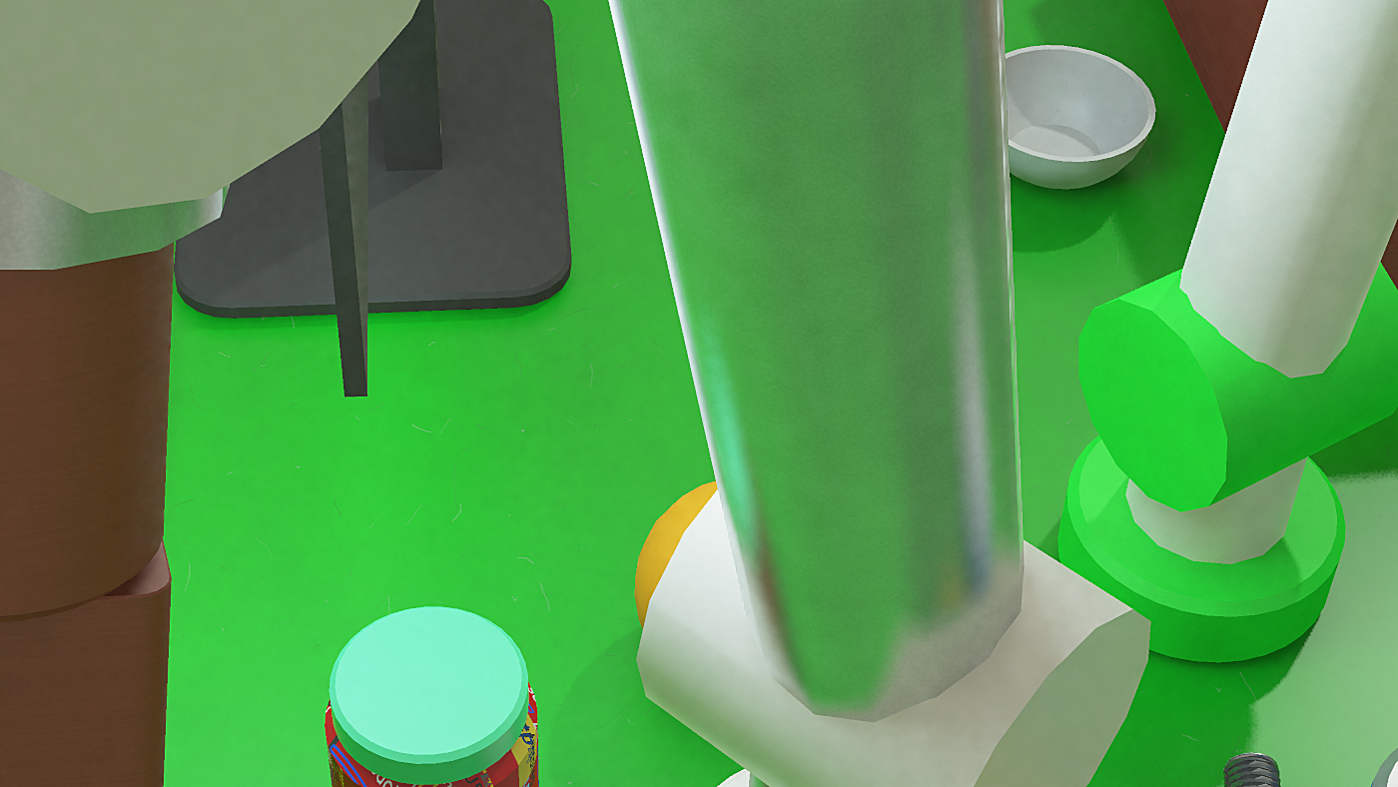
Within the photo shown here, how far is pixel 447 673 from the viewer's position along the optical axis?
81.1 centimetres

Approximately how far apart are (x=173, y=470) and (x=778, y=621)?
1.353 ft

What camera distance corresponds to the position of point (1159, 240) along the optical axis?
1.13 m

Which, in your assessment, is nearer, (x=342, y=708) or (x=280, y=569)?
(x=342, y=708)

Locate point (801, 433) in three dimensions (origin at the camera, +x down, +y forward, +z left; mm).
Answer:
(9, 583, -23)

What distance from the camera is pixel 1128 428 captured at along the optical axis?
92.0cm

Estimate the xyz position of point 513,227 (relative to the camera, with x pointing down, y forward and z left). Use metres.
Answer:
(-0.072, 1.109, 0.081)

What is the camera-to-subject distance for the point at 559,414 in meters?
1.04

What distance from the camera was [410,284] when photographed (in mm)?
1081

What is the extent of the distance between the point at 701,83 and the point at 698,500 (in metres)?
0.44

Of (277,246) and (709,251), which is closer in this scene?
(709,251)

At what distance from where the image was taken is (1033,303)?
3.608 feet

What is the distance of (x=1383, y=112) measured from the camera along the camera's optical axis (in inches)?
30.88

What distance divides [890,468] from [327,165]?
0.955ft

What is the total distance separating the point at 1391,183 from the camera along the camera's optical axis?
2.669 ft

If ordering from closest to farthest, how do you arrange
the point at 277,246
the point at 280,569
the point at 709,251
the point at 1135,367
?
1. the point at 709,251
2. the point at 1135,367
3. the point at 280,569
4. the point at 277,246

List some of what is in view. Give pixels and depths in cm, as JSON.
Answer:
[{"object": "monitor", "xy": [429, 189], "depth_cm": 112.4}, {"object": "bowl", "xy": [1072, 116], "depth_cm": 117.8}]

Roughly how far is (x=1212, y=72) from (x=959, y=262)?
688mm
